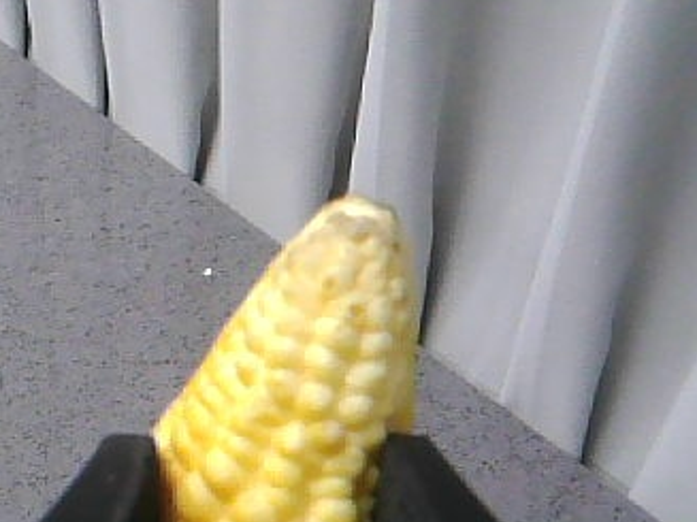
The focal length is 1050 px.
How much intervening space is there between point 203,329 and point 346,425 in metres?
0.52

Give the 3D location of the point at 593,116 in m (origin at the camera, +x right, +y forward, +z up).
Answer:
(0.103, 0.456, 0.062)

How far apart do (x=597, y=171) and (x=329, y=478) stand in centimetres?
38.3

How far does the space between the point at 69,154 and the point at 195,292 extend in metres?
0.19

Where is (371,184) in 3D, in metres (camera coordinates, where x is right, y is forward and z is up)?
(0.012, 0.585, 0.043)

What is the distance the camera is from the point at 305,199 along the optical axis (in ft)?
2.20

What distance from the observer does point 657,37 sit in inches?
17.07

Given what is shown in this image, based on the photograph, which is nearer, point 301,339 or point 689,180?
point 301,339

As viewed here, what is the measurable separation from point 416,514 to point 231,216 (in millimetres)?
630

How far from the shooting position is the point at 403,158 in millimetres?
571

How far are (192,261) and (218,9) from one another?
0.17 meters

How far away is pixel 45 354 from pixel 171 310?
3.19 inches

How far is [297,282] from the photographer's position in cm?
11.3

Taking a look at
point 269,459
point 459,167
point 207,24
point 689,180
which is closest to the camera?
point 269,459

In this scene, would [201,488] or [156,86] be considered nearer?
[201,488]

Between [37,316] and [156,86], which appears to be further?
[156,86]

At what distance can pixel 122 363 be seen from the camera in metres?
0.60

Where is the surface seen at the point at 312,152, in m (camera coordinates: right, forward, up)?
(-0.023, 0.646, 0.067)

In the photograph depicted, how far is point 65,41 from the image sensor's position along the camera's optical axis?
0.81 meters

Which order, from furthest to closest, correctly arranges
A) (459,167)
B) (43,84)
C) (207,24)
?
(43,84), (207,24), (459,167)

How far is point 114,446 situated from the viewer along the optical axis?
0.360ft

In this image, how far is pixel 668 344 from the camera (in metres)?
0.51

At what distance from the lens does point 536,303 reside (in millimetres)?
539
